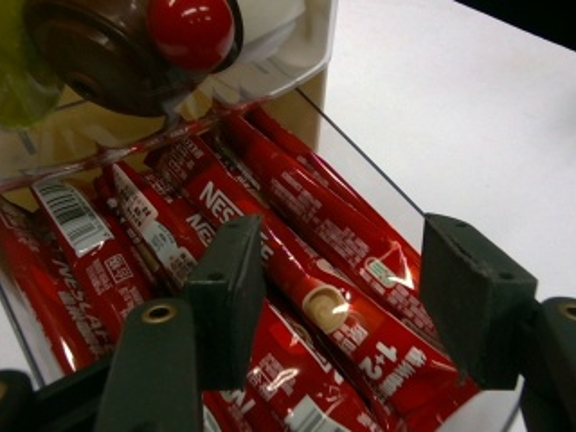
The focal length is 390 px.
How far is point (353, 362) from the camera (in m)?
0.12
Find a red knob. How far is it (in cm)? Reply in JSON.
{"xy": [191, 24], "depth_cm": 7.7}
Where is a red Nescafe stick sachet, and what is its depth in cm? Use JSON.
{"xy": [76, 335], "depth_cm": 10.5}
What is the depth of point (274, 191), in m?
0.15
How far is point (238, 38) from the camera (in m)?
0.11
